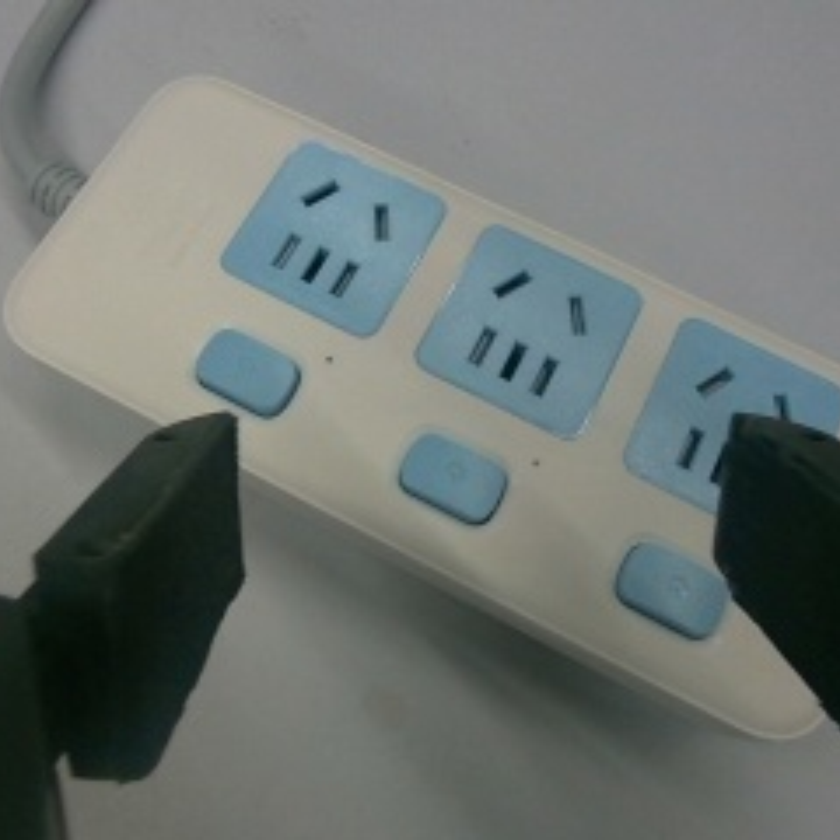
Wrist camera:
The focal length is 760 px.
To close the gap between the power strip at 481,390 and the blue switch at 666,586 by moving only the power strip at 481,390, which way should the arm slide it in the image, right or left?
Answer: Right
In the camera image, is it false that the power strip at 481,390 isn't on the blue switch at 666,586's right?
Answer: No
